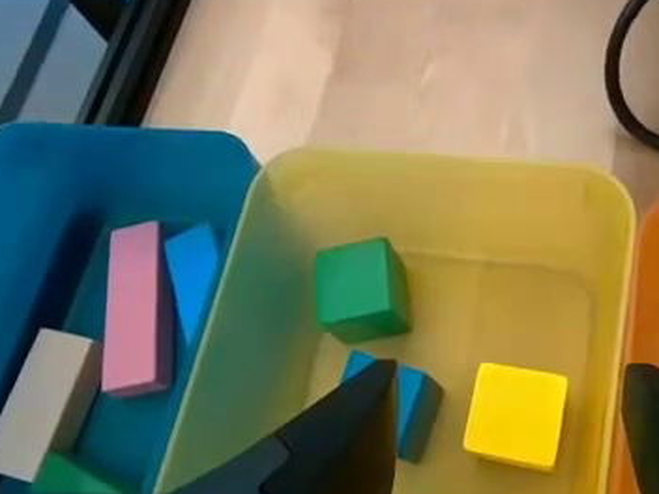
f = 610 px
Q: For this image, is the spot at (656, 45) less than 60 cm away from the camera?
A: yes
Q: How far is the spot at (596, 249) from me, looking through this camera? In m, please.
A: roughly 0.209 m
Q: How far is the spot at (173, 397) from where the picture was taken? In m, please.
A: roughly 0.264 m
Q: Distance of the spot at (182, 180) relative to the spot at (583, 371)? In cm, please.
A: roughly 18.0 cm
